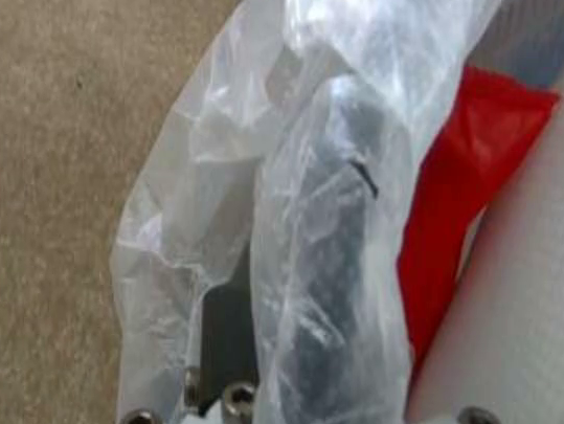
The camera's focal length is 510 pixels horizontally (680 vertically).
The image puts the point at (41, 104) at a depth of 40.6cm.
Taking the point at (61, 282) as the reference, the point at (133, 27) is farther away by 11.9cm.
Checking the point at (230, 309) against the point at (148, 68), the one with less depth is the point at (230, 309).
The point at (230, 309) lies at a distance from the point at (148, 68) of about 38.1cm.
